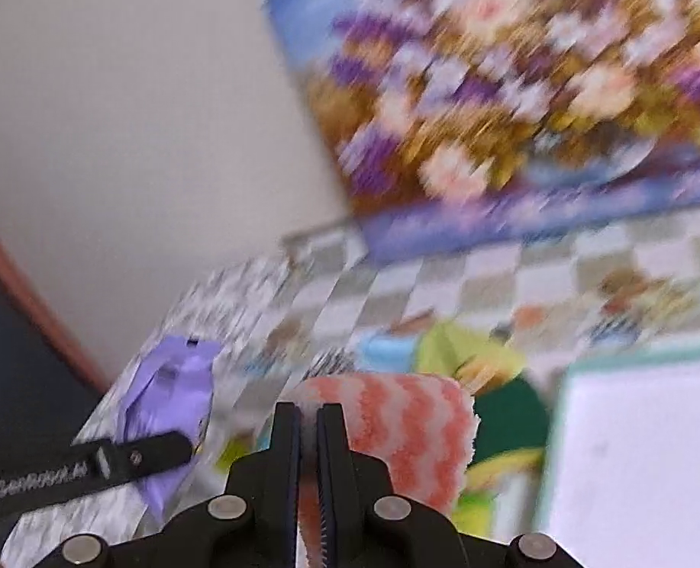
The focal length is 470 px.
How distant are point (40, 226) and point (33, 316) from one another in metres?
0.460

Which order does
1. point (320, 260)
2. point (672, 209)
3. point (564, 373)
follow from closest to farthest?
point (564, 373) → point (672, 209) → point (320, 260)

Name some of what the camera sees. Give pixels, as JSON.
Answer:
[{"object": "orange-and-white wavy cloth", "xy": [400, 426]}]

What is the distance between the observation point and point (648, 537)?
0.232 metres

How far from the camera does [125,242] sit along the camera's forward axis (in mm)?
1021

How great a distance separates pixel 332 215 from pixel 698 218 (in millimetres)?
553

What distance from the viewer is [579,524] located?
0.879 ft

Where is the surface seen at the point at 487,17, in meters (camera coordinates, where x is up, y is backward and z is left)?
(0.292, -0.444, -0.159)

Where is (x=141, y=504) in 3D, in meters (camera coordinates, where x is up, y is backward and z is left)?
(-0.273, -0.491, 0.251)

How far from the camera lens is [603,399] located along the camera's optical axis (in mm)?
333

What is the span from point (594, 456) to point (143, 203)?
917 mm

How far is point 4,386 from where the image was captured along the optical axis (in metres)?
1.214

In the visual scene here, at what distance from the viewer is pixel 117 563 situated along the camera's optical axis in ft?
0.201

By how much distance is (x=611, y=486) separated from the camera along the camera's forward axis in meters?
0.276

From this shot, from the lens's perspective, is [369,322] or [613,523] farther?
[369,322]

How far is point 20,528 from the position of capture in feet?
1.797

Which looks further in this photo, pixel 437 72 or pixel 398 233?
pixel 398 233

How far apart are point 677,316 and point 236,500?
41.7 cm
